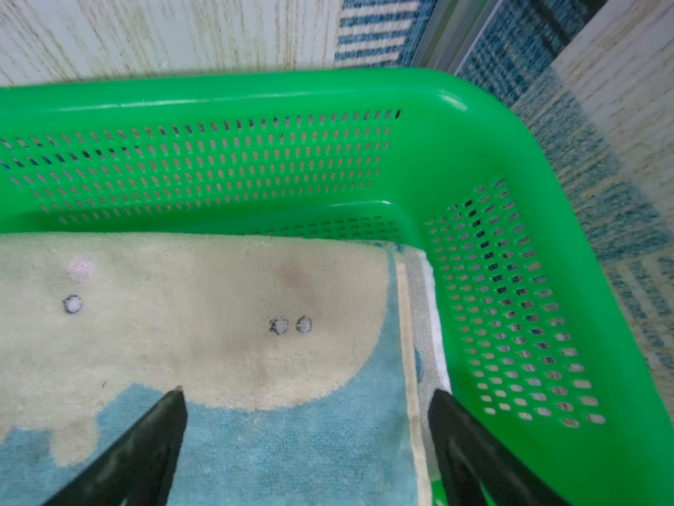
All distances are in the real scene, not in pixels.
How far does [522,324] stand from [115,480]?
20.1 centimetres

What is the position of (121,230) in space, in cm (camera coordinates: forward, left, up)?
(20.4, 16.7, 1.6)

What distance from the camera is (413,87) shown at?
178 mm

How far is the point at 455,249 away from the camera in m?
0.223

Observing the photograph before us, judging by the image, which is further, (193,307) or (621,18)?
(621,18)

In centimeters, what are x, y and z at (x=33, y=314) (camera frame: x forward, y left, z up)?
(13.7, 16.4, -3.1)

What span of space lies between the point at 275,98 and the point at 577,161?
0.682ft

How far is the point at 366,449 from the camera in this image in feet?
0.496

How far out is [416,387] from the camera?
162 millimetres

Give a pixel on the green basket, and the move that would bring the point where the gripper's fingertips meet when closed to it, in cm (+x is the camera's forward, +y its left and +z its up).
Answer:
(215, 87), offset (5.5, 5.7, 13.4)

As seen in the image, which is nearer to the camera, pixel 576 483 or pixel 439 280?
pixel 576 483

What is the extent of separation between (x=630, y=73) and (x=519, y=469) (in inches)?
8.54

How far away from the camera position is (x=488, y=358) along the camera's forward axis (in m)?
0.204

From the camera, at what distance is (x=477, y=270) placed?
0.208m

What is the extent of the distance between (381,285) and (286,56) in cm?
20.0

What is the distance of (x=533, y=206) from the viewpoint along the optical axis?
0.172 metres

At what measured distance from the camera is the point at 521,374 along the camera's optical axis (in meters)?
0.185

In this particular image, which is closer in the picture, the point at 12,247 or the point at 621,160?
the point at 12,247
